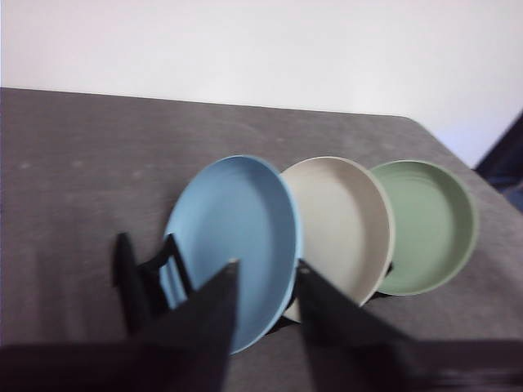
tool tip to the blue plate at pixel column 237, row 211 - 11 in
